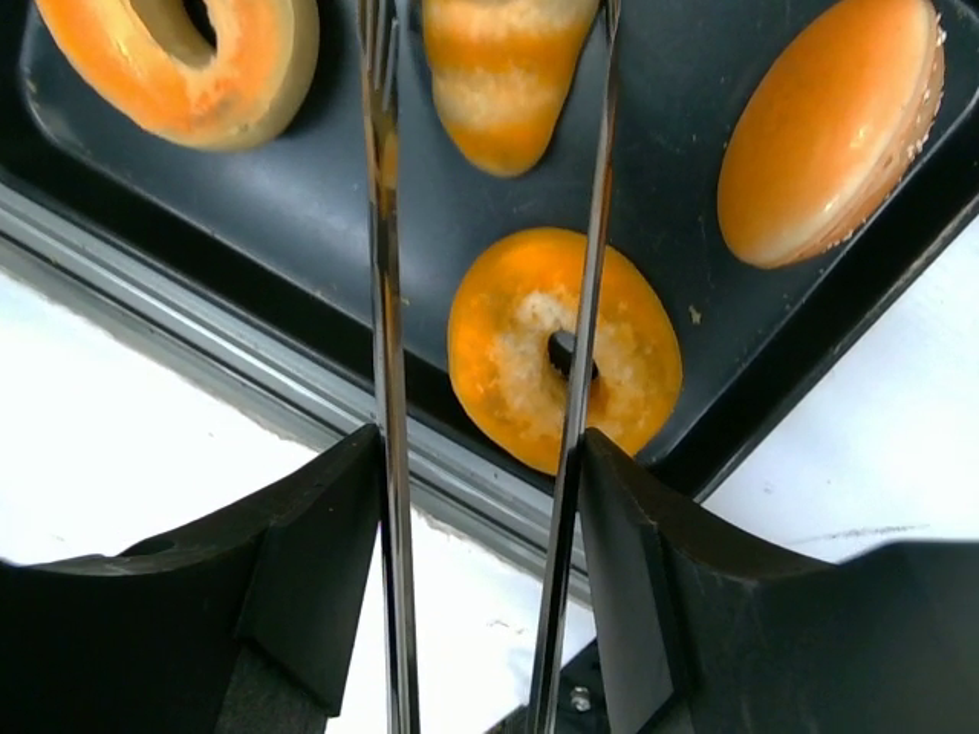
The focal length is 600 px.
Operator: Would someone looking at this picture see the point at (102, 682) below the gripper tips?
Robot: Yes.
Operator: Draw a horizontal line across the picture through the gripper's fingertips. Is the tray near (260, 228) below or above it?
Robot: Above.
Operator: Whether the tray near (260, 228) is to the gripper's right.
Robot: No.
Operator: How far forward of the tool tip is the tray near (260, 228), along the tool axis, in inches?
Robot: 4.8 inches.
